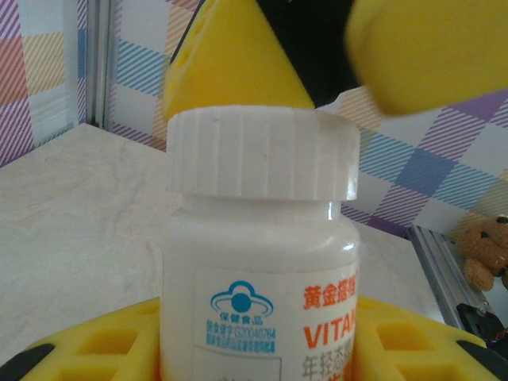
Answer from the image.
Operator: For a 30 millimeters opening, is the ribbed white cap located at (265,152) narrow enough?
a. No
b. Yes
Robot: b
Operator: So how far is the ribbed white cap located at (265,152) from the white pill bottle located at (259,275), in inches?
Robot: 0.7 inches
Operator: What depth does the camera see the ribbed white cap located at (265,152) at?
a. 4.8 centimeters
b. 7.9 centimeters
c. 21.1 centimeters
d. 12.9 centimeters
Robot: a
